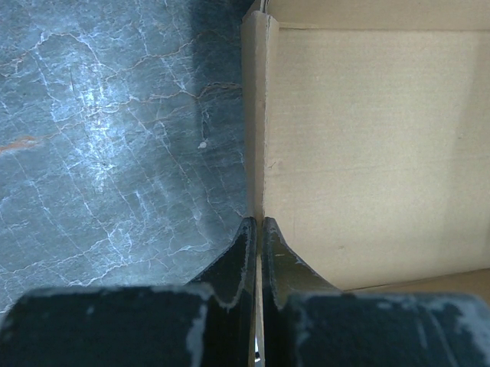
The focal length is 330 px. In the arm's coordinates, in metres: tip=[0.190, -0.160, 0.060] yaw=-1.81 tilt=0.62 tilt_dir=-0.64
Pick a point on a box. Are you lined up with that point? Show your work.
Box: pixel (413, 97)
Spot straight below the gripper: (236, 189)
Error right in the picture ≈ 0.106 m
Error up in the picture ≈ 0.052 m
Picture right, in the arm's axes = (cos(yaw), sin(yaw)) = (cos(-1.81), sin(-1.81)) = (-0.237, -0.972)
Picture up, in the arm's axes = (-sin(yaw), cos(yaw)) = (0.972, -0.237)
Move = error right · picture right + error up · picture up = 0.106 · (-0.237, -0.972) + 0.052 · (0.972, -0.237) = (0.025, -0.115) m
New position = tip + move = (0.190, -0.160) + (0.025, -0.115) = (0.215, -0.275) m
Length of the move = √(0.025² + (-0.115)²) = 0.118 m
Lined up (within 0.02 m)? 0.118 ≥ 0.02, so no
